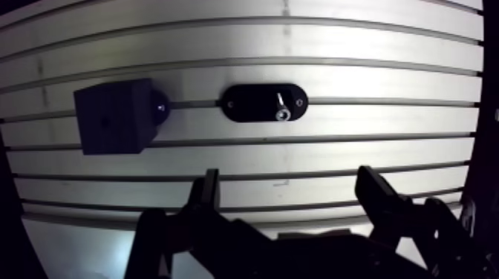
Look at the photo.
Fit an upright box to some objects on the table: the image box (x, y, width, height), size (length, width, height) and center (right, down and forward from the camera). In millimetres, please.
1. dark blue box: [74, 79, 83, 75]; [79, 76, 71]; [-151, -32, 310] mm

